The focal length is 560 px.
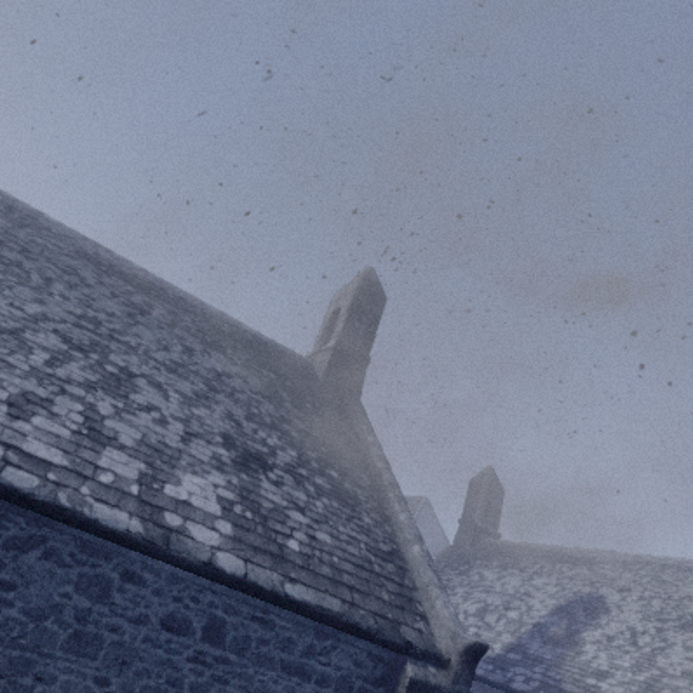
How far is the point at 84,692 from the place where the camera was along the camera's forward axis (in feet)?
22.6

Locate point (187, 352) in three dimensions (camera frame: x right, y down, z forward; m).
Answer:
(-3.64, 0.12, 12.43)

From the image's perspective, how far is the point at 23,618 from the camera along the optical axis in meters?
6.71

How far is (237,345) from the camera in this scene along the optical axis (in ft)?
47.7

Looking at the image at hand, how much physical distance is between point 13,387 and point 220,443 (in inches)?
144

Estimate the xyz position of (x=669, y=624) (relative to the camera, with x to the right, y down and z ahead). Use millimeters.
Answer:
(10202, 8793, 19059)

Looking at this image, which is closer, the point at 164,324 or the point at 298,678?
the point at 298,678

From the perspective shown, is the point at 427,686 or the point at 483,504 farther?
the point at 483,504

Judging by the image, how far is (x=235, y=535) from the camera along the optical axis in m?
8.66

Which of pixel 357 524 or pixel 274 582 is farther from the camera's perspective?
pixel 357 524

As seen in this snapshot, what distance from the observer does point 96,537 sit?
289 inches

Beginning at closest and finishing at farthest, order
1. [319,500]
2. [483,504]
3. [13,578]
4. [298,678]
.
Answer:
[13,578], [298,678], [319,500], [483,504]

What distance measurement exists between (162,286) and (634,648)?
17.9m

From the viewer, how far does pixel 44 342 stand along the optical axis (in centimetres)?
946

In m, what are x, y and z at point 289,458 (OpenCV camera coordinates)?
(-1.20, 2.27, 11.50)

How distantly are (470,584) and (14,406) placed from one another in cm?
2341

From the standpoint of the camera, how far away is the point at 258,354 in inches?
588

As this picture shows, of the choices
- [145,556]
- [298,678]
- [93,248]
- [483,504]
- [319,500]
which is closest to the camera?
[145,556]

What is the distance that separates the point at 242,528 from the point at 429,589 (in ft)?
12.5

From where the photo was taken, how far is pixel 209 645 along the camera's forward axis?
25.5ft

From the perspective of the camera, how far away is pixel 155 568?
300 inches

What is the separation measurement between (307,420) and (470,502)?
2164cm

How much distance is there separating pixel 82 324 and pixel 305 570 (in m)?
6.22
